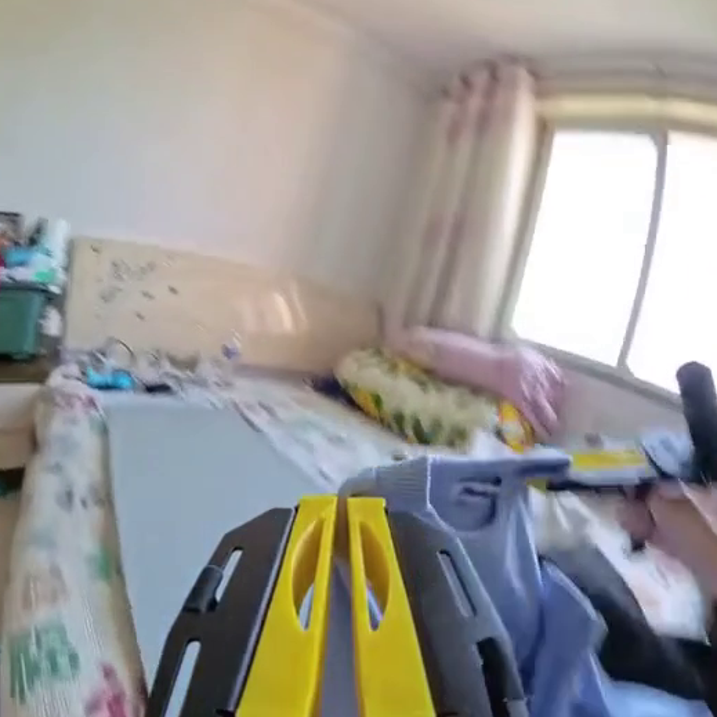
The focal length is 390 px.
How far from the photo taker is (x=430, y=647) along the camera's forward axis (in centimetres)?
6.0

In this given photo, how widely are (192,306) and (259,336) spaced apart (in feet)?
1.476

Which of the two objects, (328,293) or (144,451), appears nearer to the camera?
(144,451)

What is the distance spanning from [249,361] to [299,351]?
14.14 inches

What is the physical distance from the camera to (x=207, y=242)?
84.09 inches

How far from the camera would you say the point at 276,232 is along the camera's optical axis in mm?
2385

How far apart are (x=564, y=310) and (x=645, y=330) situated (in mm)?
501

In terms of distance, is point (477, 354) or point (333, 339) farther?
point (333, 339)

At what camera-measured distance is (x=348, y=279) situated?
278.4 cm

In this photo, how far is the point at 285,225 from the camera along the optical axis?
240.4cm

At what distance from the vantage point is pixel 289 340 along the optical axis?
250.0 cm

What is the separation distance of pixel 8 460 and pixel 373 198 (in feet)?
8.566

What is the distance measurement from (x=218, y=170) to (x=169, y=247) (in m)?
0.536

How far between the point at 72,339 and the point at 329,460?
1.517 m

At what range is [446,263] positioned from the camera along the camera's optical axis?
2.475 m

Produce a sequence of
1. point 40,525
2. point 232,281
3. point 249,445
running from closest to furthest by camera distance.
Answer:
point 40,525
point 249,445
point 232,281

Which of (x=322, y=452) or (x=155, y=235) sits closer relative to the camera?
(x=322, y=452)

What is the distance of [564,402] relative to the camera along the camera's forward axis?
1.826 m

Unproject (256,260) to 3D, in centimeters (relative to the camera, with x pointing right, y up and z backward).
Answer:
(-59.9, 61.3, -233.5)

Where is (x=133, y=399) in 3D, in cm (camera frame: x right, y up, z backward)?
(-80.6, -10.3, -126.5)

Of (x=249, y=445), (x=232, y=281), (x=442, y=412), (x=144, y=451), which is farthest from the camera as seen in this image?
(x=232, y=281)

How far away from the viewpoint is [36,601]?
1.043 feet

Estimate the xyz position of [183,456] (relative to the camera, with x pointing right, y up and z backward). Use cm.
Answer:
(-42.5, -21.5, -85.7)
